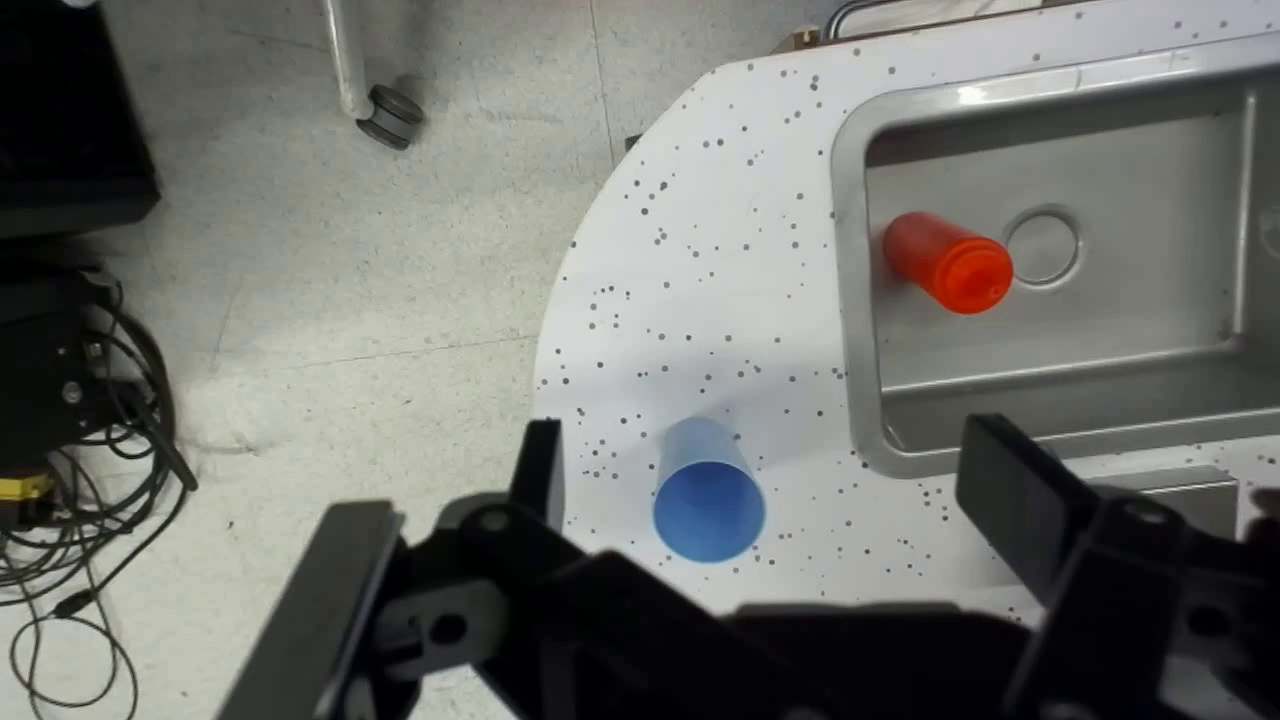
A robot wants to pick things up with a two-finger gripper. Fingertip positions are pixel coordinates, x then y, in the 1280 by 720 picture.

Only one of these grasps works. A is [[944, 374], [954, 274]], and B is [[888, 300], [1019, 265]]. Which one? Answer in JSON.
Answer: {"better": "B", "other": "finger_hits_object"}

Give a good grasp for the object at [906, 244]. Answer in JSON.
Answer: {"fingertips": [[892, 283], [1003, 239]]}

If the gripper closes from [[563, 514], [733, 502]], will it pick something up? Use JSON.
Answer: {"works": false, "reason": "finger_hits_object"}

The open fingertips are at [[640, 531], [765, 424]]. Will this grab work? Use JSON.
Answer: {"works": true}

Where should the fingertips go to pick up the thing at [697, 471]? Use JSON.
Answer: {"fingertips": [[631, 493], [779, 476]]}

